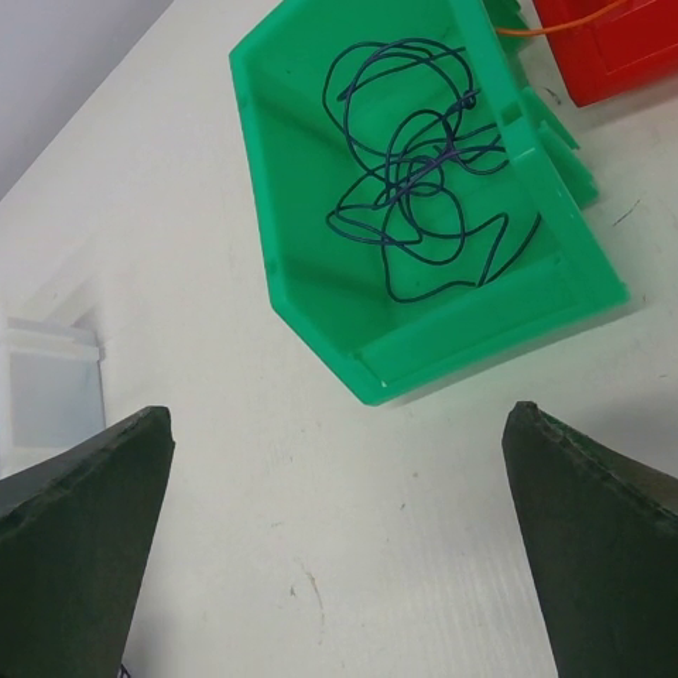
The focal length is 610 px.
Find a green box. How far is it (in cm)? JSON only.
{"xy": [390, 345], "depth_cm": 25.3}
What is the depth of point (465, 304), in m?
0.233
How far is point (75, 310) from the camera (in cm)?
53.3
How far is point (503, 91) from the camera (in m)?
0.197
